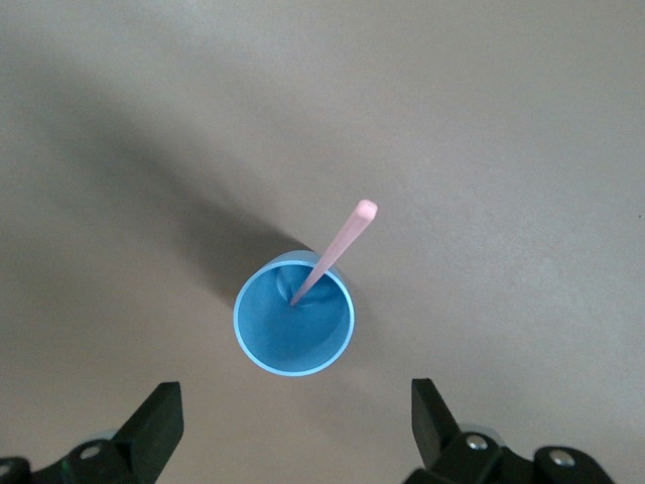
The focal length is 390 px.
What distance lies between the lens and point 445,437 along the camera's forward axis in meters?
0.113

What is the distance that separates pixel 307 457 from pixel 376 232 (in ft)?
0.758

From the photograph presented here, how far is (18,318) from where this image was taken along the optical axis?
1.189 feet

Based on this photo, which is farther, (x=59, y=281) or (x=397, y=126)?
(x=59, y=281)

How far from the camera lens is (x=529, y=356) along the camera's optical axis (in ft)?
1.189

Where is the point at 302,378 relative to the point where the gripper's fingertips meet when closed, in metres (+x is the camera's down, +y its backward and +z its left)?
(0.068, -0.204, 0.010)

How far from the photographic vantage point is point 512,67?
0.324 m

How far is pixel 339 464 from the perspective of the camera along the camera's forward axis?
1.252ft

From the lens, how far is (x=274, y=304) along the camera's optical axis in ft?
1.109

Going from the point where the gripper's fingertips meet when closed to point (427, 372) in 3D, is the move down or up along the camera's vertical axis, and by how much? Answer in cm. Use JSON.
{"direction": "down", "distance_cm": 6.2}

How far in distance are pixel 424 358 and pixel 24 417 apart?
0.392 meters

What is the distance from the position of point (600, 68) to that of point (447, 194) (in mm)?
161

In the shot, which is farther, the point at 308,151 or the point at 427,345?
the point at 427,345

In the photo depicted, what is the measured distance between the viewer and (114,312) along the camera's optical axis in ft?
1.182

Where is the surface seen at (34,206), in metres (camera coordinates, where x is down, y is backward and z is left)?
(-0.034, -0.346, 0.260)

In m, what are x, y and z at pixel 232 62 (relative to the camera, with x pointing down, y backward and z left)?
(-0.153, -0.326, 0.078)

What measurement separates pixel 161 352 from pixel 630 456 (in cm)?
46.2

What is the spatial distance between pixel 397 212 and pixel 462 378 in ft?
0.557

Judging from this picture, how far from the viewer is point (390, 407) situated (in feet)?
1.220

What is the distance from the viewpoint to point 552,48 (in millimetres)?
321

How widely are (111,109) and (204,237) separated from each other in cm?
13.5

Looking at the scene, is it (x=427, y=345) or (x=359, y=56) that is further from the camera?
(x=427, y=345)

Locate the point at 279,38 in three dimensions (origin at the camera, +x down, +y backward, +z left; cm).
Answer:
(-17.1, -32.3, 3.8)

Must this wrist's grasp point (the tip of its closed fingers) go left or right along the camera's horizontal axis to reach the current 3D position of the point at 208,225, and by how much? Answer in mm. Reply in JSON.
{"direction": "left", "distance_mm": 93}

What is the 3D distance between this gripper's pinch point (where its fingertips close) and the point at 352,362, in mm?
211
